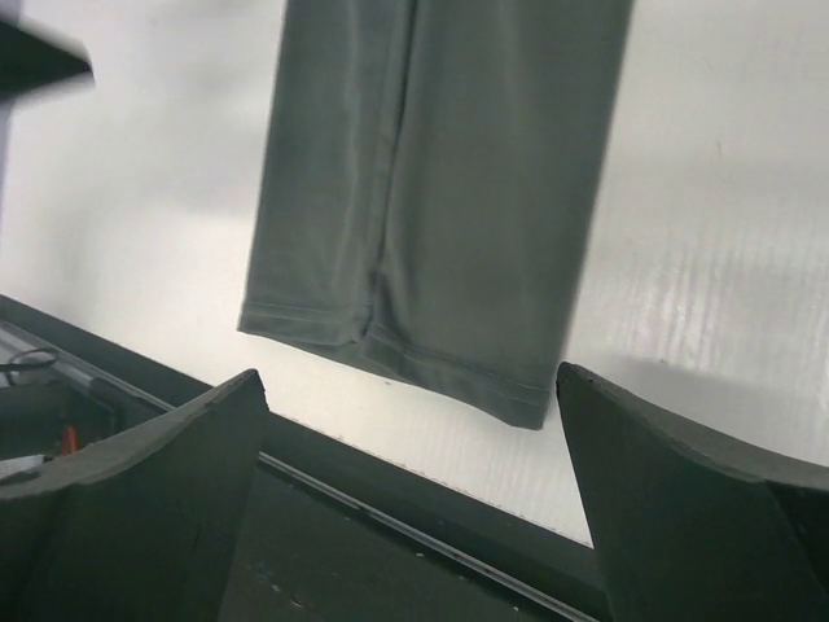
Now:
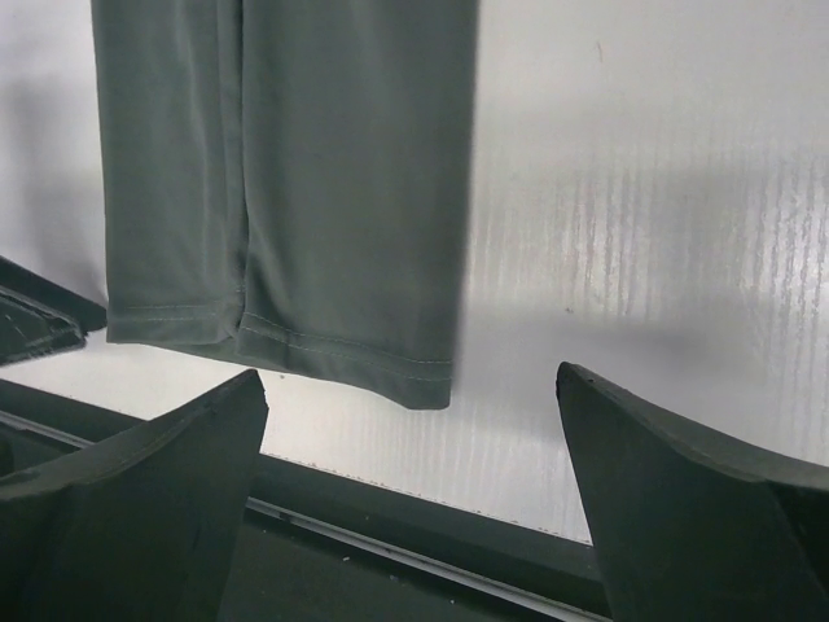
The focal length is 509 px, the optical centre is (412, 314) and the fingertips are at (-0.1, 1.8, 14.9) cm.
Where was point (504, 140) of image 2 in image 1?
[623, 209]
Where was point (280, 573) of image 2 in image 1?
[354, 559]
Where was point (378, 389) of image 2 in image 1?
[480, 405]
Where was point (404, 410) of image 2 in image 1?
[498, 427]
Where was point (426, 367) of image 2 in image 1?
[527, 391]
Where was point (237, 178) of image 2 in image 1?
[381, 208]
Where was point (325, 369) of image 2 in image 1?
[433, 381]
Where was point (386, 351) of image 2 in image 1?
[491, 373]
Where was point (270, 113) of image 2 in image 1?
[419, 159]
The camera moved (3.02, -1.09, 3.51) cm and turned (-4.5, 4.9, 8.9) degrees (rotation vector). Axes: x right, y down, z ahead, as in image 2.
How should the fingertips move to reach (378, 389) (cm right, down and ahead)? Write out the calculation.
Match in image 1: (480, 405)
Lens distortion: small
With the camera's turn undone = (480, 405) rotated by (4.5, -4.9, -8.9) degrees = (446, 356)
Shift in x = 446 - 378 = 68 px
Pixels from centre = 446 - 412 = 34 px
Depth = (focal length * move right - pixels from centre * move ahead) / shift = (509 * 3.02 - 34 * 3.51) / 68 = (1537.18 - 119.34) / 68 = 1417.84 / 68 = 20.9 cm
Right of the camera = (x - centre x) * depth / focal length = (378 - 412) * 20.9 / 509 = -1.4 cm
Down from the camera = (y - centre y) * depth / focal length = (389 - 314) * 20.9 / 509 = 3.1 cm
From the fingertips = (right, down, depth) - fingertips = (-1.4, 3.1, 20.9) - (-0.1, 1.8, 14.9) = (-1.3, 1.3, 6.0) cm
Between the fingers? no
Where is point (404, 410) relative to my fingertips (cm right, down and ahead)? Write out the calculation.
Match in image 1: (498, 427)
Lens distortion: small
With the camera's turn undone = (498, 427) rotated by (4.5, -4.9, -8.9) degrees = (466, 374)
Shift in x = 466 - 404 = 62 px
Pixels from centre = 466 - 412 = 54 px
Depth = (focal length * move right - pixels from centre * move ahead) / shift = (509 * 3.02 - 54 * 3.51) / 62 = (1537.18 - 189.54) / 62 = 1347.64 / 62 = 21.7 cm
Right of the camera = (x - centre x) * depth / focal length = (404 - 412) * 21.7 / 509 = -0.3 cm
Down from the camera = (y - centre y) * depth / focal length = (410 - 314) * 21.7 / 509 = 4.1 cm
From the fingertips = (right, down, depth) - fingertips = (-0.3, 4.1, 21.7) - (-0.1, 1.8, 14.9) = (-0.2, 2.3, 6.8) cm
Between the fingers? no
